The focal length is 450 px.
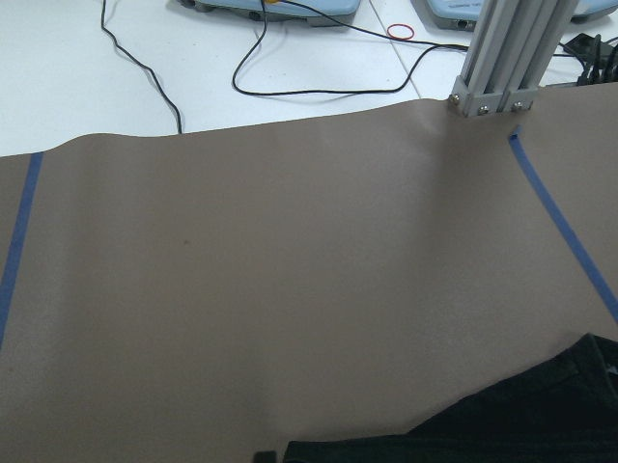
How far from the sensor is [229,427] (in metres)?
0.253

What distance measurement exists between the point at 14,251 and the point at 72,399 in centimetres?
12.7

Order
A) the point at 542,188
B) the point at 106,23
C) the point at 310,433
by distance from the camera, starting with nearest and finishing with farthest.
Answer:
the point at 310,433
the point at 542,188
the point at 106,23

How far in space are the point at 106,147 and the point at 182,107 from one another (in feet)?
0.716

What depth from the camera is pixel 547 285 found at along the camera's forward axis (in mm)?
307

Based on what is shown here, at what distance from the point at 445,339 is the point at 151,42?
23.78 inches

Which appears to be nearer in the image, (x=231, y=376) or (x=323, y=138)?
(x=231, y=376)

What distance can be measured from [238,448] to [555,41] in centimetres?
37.1

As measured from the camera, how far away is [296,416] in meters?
0.257

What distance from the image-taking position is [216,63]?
0.632 metres

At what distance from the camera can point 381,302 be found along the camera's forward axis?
11.76 inches

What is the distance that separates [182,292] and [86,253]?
0.079 meters

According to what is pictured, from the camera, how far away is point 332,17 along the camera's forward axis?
0.669 meters

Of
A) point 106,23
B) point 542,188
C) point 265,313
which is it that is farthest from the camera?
point 106,23

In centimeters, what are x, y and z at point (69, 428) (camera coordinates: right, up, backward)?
(-13.5, -11.0, -25.2)

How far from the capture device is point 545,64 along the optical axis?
36.7cm

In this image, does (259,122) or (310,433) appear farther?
(259,122)

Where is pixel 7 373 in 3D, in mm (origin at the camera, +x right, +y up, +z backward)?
(-182, -84, -269)

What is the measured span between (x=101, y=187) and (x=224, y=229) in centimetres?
10.9

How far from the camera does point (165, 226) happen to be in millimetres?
334

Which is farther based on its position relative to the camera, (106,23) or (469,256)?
(106,23)

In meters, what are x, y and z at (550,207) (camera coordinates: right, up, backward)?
(0.186, 0.020, -0.347)

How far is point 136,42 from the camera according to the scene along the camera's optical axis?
0.660m
